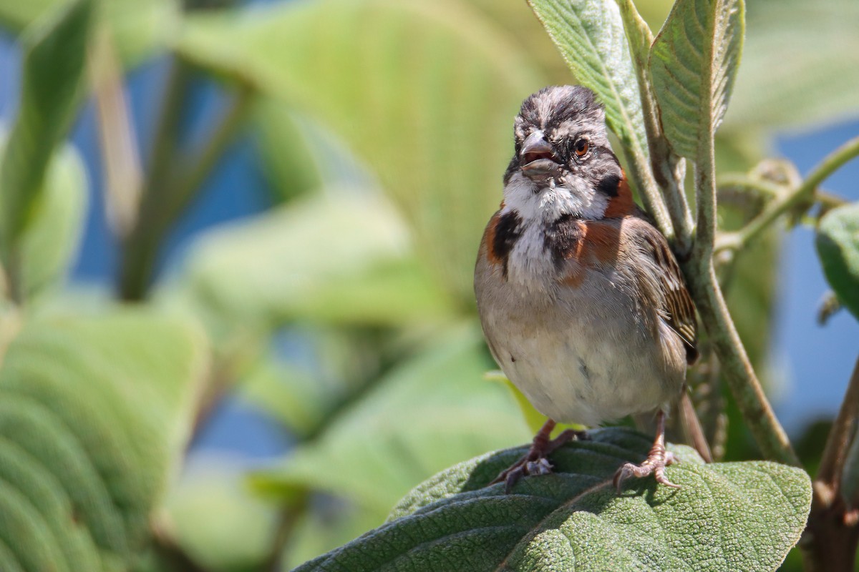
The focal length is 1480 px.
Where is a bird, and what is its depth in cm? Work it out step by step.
Location: (580, 284)
Edge pixels: (546, 89), (618, 490)
Size in the image = √((618 − 546)² + (490 − 89)²) = 407 px
Physical size ≈ 9.5 cm
Distance from the camera = focal length × physical size ÷ size in the image = 1480 × 9.5 ÷ 407 = 34.5 cm
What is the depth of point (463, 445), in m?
0.47
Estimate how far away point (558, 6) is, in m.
0.30
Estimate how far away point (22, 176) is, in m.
0.42
